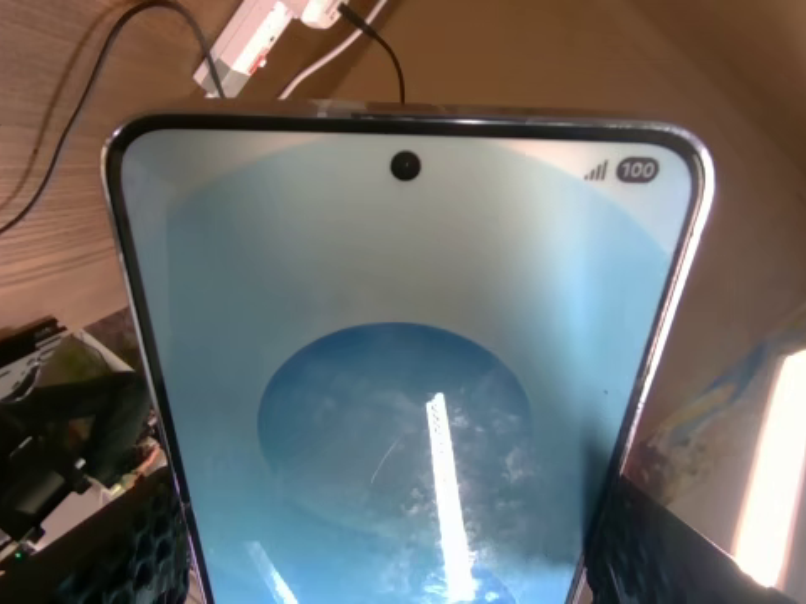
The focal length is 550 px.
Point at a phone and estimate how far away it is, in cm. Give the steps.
Location: (408, 270)
Opposite edges: (145, 355), (659, 355)
Size in pixels = 659 - 145 = 514 px
Real size ≈ 7.3 cm
Depth = focal length * real size / size in pixels = 550 * 7.3 / 514 = 7.8 cm
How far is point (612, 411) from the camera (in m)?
0.080
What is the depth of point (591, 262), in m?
0.070
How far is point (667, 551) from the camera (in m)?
0.067
